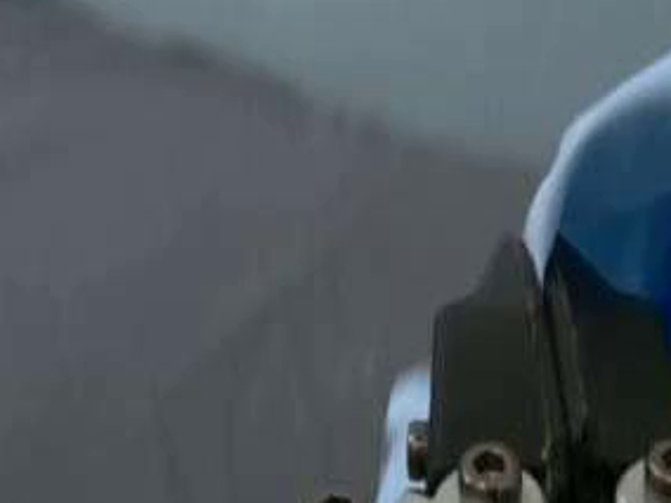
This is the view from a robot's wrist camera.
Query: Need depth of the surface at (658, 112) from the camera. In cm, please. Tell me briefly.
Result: I'd estimate 13.2cm.
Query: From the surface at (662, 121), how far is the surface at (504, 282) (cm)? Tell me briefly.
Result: Estimated: 3.7cm.
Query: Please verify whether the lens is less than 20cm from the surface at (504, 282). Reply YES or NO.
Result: YES
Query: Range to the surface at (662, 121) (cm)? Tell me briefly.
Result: That's 13.3cm.
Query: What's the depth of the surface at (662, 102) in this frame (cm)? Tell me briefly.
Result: The depth is 13.2cm.
